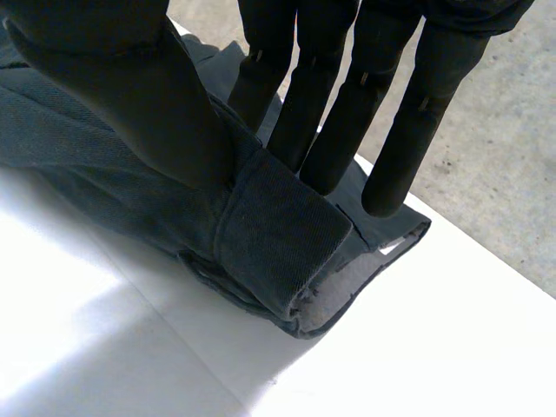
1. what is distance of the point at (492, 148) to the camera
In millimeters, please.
538mm.
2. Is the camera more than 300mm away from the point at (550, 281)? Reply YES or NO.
YES.
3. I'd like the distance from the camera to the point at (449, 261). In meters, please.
0.410m.
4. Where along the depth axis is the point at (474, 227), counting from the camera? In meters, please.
0.574m.
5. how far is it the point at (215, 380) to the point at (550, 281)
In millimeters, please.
597mm.
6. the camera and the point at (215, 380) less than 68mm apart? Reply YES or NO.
NO.
